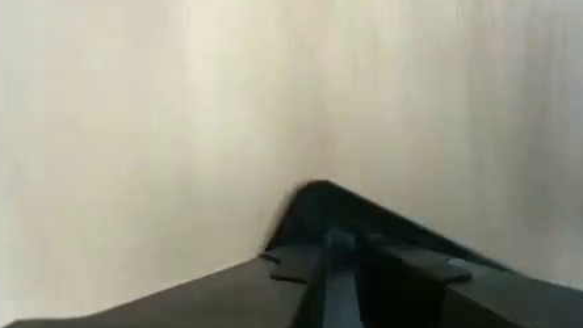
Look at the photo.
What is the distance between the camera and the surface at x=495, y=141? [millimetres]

144 millimetres

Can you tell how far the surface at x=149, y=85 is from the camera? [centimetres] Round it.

15 centimetres

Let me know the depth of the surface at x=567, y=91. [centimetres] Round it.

14 centimetres

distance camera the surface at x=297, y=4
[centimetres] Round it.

15 centimetres

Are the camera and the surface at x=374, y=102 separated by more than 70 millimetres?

Yes

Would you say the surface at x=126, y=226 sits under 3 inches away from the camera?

No

